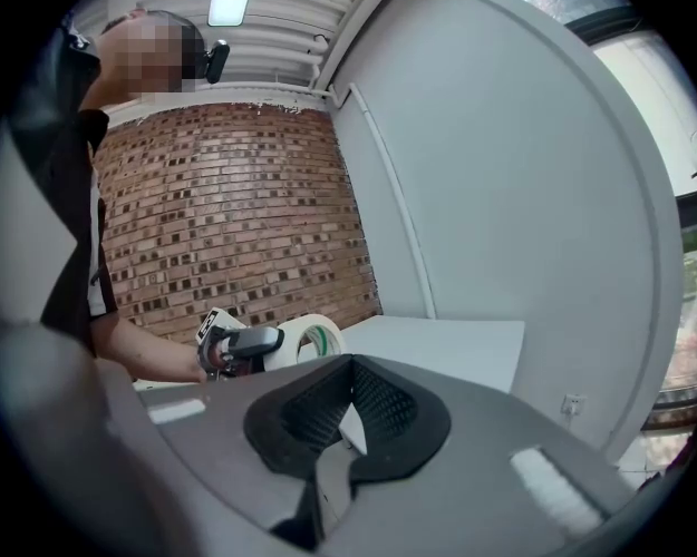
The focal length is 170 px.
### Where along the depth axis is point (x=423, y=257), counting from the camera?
75.1 cm.

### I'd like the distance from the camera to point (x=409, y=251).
80.7 cm.

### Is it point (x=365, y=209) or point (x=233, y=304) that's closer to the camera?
Point (x=233, y=304).

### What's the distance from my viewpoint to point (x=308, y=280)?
91.7 cm.

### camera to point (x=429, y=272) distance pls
73.9 cm.

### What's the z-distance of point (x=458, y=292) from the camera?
63.1 cm.

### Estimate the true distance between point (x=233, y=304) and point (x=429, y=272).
95.3 cm.

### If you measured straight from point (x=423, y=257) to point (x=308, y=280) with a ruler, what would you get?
60.7 cm.

